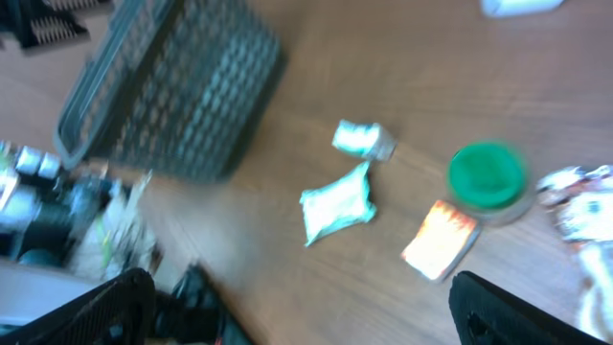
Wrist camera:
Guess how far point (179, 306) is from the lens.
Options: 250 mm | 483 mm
483 mm
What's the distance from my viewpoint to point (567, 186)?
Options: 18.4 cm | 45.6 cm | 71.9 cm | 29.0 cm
29.0 cm
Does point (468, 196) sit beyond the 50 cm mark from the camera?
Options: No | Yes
No
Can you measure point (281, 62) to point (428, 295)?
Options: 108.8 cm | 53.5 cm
53.5 cm
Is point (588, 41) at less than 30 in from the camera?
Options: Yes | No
Yes
